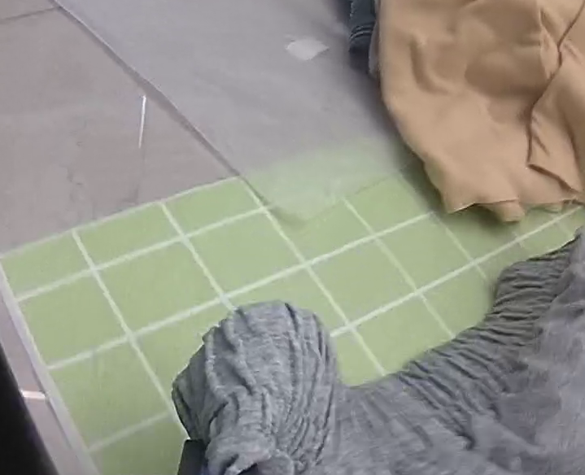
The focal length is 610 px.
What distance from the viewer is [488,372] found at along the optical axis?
25.0cm

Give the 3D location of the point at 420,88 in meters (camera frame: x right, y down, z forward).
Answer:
(0.082, -0.096, 0.374)

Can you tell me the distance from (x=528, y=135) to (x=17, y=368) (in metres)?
0.32

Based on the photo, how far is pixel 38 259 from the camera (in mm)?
255

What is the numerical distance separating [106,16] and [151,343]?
0.25 m

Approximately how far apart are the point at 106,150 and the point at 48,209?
5.0 cm

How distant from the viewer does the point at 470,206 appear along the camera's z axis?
1.167 ft

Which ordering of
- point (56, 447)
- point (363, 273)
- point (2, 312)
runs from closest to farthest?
point (56, 447)
point (2, 312)
point (363, 273)

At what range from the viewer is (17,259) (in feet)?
0.83

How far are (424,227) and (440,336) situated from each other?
69 mm

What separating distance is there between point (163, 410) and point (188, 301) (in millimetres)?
54

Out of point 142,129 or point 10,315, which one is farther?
point 142,129

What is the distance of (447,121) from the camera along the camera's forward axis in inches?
14.15

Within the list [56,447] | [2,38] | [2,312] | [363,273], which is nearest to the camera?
[56,447]

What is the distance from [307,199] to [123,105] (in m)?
0.12

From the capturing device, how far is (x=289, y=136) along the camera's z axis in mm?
348

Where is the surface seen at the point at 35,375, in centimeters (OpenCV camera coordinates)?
(-10.2, 5.4, 22.2)

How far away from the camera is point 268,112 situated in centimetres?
35.7

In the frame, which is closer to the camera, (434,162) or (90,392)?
(90,392)

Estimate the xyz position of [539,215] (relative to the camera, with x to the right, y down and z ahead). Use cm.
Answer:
(16.1, -1.7, 37.2)

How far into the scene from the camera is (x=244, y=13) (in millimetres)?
426

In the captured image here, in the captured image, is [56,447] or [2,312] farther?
[2,312]

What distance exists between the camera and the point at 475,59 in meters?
0.37
